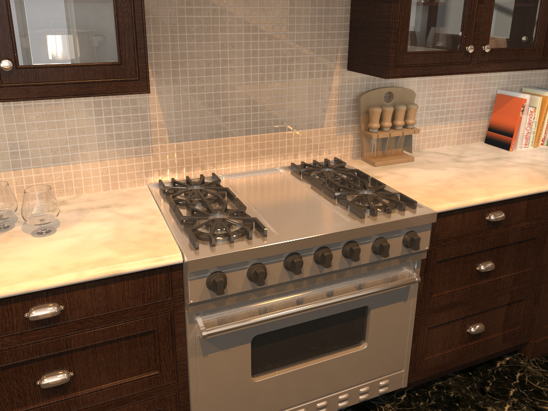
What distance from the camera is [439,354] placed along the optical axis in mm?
2164

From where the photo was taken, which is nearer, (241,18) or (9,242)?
(9,242)

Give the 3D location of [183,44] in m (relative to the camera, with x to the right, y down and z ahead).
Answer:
(-0.35, -0.62, 1.83)

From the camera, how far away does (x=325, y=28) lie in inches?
80.3

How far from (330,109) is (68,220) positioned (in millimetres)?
1201

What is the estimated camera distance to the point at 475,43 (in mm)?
2017

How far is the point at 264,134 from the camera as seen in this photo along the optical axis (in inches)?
83.1

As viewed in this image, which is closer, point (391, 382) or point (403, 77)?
point (403, 77)

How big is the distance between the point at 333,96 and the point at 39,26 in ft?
4.11

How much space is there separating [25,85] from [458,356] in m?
2.03

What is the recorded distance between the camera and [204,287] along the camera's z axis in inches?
58.8

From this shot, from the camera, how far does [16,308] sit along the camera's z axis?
1.34 meters

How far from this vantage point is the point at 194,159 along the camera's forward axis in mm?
2025

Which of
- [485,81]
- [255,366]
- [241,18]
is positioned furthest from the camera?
[485,81]

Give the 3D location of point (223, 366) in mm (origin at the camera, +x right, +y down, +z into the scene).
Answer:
(-169, 534, 1679)

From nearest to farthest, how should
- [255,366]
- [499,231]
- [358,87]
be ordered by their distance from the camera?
[255,366]
[499,231]
[358,87]

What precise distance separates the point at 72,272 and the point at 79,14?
754mm

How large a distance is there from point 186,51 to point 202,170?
0.50 metres

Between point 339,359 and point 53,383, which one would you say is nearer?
point 53,383

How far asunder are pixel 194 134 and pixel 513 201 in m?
1.34

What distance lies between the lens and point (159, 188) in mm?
1951

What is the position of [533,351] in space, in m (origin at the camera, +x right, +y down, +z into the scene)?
(1.24, 0.70, 2.41)

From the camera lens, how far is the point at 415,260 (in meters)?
1.87
